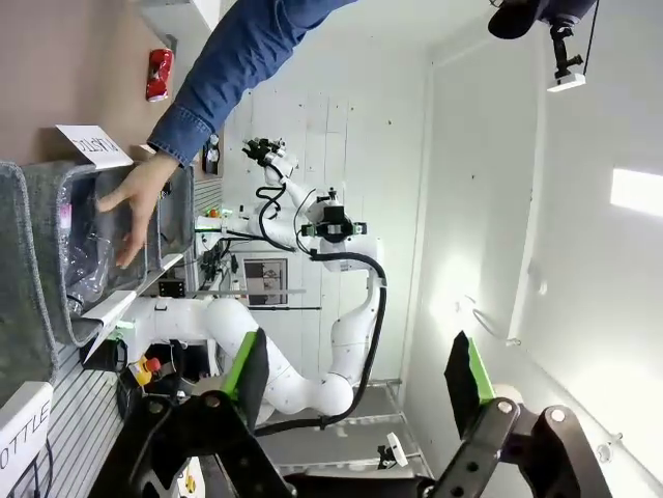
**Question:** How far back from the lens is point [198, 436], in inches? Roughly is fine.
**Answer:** ~3 inches.

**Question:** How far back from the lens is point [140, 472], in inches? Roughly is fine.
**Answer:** ~3 inches.

